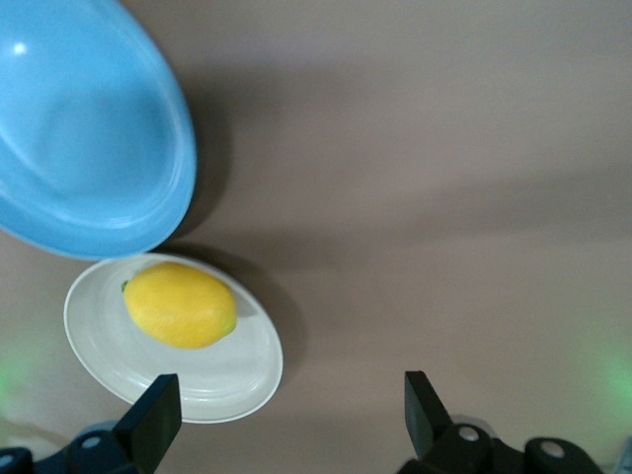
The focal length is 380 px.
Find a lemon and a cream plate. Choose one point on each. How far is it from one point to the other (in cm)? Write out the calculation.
Lemon: pixel (179, 305), depth ≈ 28.3 cm
Cream plate: pixel (237, 379), depth ≈ 38.4 cm
Gap across the image ≈ 9.5 cm
Depth gap = 38.4 - 28.3 = 10.1 cm
Distance = sqrt(gap across the image^2 + depth gap^2) = sqrt(9.5^2 + 10.1^2) = 13.9 cm
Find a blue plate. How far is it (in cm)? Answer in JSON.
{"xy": [90, 147], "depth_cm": 26.9}
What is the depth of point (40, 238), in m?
0.300
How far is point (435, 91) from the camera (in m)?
0.224
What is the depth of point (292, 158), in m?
0.259
